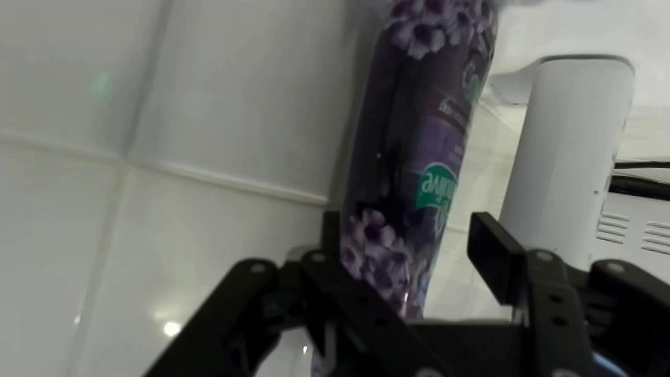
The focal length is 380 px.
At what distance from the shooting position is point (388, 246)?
0.571 ft

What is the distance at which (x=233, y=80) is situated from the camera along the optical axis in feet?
0.532

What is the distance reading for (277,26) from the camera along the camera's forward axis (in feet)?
0.564

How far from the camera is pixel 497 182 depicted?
38.7 centimetres

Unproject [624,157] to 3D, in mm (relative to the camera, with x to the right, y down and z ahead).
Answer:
(296, -32, 394)

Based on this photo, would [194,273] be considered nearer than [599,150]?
Yes

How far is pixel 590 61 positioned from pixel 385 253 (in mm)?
156

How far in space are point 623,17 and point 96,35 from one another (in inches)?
8.51

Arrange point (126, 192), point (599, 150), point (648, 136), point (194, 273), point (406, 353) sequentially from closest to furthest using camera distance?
1. point (406, 353)
2. point (126, 192)
3. point (194, 273)
4. point (599, 150)
5. point (648, 136)

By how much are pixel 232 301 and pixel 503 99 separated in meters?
0.281

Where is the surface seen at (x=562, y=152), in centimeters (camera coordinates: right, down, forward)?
(12.5, -2.0, 21.2)

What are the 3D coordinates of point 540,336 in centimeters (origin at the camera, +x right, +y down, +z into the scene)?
(4.2, 3.1, 7.9)

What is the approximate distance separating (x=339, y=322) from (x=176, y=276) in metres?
0.096

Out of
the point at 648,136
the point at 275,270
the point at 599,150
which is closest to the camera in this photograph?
the point at 275,270

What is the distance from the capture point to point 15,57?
0.114 metres

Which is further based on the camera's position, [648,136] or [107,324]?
[648,136]

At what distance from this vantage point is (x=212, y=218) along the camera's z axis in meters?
0.167

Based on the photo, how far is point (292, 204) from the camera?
0.198 m

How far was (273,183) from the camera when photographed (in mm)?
187

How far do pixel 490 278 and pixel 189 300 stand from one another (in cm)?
12.4

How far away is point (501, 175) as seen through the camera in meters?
0.391

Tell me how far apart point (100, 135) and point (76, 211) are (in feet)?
0.089

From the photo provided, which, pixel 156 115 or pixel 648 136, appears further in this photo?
pixel 648 136
